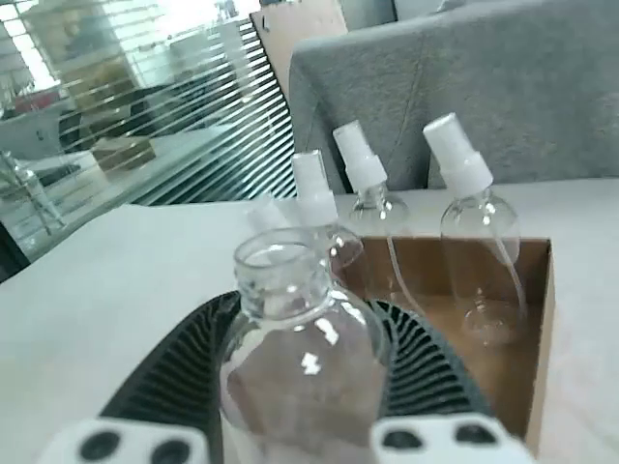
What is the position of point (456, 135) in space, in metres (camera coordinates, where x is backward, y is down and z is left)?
(-0.211, -0.047, -0.066)

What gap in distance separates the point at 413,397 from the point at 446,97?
38.2 centimetres

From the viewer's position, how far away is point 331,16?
1309 mm

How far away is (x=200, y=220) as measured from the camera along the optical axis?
0.62m

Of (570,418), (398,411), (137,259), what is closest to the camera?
(398,411)

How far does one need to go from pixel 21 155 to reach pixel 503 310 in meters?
0.79

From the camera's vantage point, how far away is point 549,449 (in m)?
0.21

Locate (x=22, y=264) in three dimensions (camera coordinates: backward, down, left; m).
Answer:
(-0.648, 0.047, 0.441)

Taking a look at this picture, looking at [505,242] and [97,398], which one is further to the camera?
[97,398]

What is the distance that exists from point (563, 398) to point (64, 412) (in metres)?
0.34

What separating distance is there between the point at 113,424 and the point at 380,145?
457mm

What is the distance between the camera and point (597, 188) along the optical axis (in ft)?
1.30

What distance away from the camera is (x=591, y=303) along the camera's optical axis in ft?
0.94

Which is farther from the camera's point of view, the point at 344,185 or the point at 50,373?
the point at 344,185

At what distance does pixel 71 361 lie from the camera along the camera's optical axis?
393 mm

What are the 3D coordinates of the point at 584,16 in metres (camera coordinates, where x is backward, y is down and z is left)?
(-0.326, -0.162, -0.199)

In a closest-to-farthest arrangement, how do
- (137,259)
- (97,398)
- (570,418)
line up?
(570,418)
(97,398)
(137,259)

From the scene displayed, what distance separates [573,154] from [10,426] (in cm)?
52.2

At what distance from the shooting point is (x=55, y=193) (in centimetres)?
76.9

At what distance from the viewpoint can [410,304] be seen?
0.30 meters

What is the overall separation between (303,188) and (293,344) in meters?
0.15

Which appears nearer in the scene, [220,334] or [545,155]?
[220,334]

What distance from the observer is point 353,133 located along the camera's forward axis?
256mm
